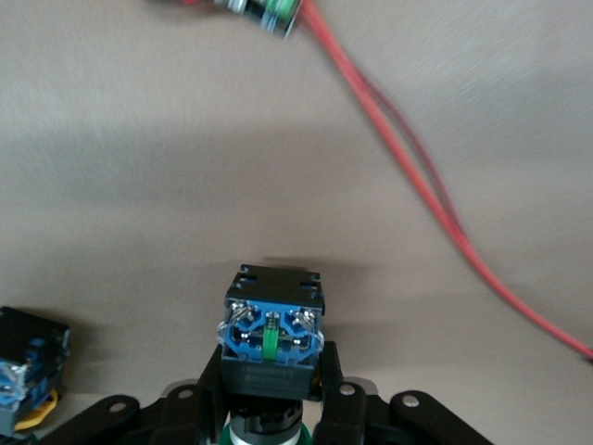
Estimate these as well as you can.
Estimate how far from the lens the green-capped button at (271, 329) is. About 11.8 cm.
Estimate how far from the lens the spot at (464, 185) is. About 14.0 cm.
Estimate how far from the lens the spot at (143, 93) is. About 13.5 cm.
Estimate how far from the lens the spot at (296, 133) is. About 13.7 cm.
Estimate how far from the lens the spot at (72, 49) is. About 13.1 cm.
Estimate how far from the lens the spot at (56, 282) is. About 16.2 cm.
